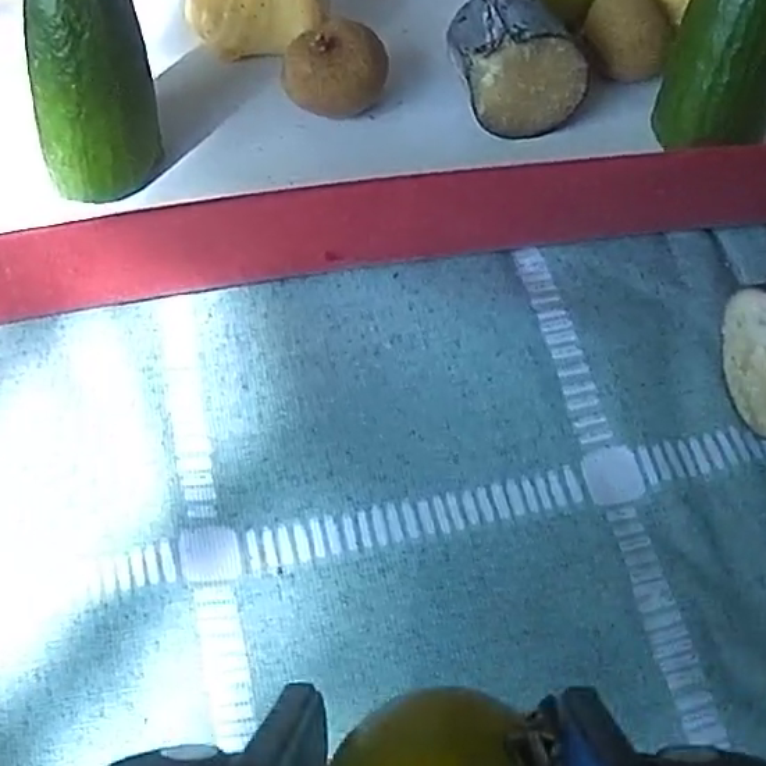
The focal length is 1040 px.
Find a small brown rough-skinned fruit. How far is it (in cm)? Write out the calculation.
Position in the image: (335, 66)
Opposite edges: (282, 60), (387, 75)
Span in pixels = sqrt((387 - 282)^2 + (75 - 60)^2) = 106 px
Physical span ≈ 2.9 cm
Distance = focal length * physical span / span in pixels = 1040 * 2.9 / 106 = 28.5 cm
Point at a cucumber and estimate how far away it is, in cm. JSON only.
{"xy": [737, 41], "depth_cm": 25.5}
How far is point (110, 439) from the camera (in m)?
0.231
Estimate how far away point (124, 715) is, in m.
0.197
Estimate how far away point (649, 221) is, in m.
0.263
